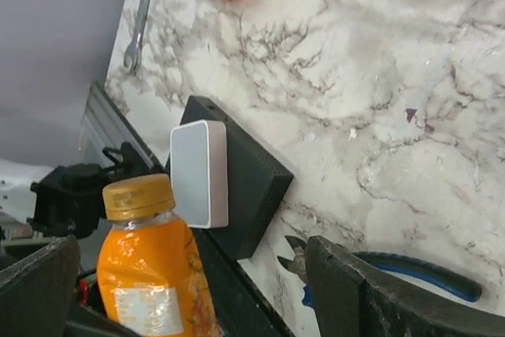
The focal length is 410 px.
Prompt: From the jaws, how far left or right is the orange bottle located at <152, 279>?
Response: 2.3 cm left.

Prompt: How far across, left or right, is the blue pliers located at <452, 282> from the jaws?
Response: 15.3 cm right.

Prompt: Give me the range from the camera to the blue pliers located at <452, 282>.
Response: 24.0 cm.

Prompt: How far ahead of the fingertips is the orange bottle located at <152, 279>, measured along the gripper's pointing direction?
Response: 2.1 cm.

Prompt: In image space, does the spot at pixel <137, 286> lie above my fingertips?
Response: No.

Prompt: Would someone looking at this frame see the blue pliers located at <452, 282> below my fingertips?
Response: Yes.

